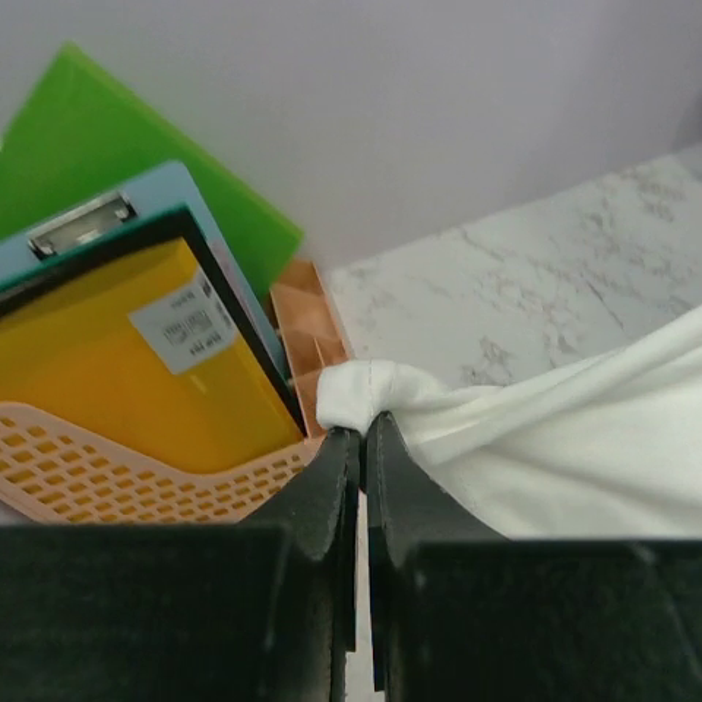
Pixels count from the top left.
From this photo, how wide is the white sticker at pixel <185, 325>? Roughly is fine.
6 cm

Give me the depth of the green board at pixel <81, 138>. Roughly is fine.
53 cm

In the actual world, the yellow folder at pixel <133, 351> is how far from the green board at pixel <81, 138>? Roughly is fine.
24 cm

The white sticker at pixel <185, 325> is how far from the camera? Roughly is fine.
43 cm

